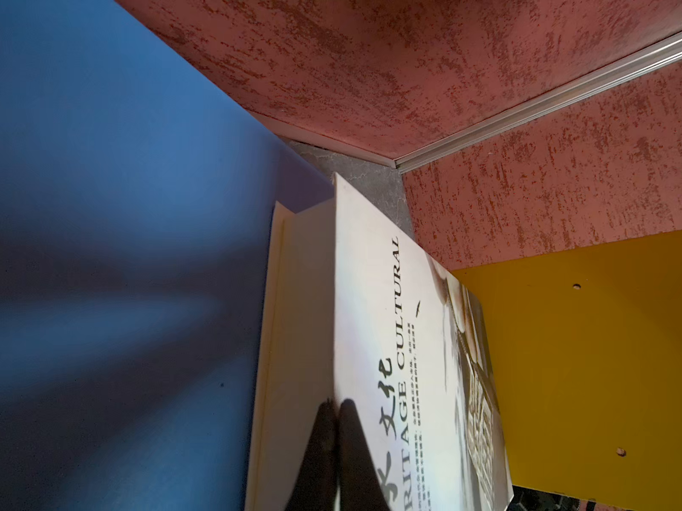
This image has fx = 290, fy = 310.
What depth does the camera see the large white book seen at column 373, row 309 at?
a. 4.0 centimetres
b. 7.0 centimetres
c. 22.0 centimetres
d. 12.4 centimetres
d

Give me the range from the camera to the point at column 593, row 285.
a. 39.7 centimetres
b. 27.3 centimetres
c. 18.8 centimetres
b

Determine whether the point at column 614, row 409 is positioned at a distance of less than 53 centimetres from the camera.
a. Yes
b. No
a

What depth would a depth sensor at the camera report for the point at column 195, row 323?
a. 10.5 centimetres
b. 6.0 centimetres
a

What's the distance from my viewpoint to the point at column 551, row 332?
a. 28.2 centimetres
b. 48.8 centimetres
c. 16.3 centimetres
a

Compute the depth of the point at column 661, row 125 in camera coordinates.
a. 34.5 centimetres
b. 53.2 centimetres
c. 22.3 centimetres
b

